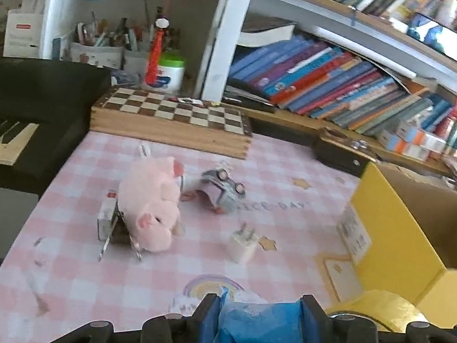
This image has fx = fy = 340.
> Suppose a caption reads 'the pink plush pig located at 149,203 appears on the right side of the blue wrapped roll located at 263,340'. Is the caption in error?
Yes
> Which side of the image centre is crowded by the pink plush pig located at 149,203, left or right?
Left
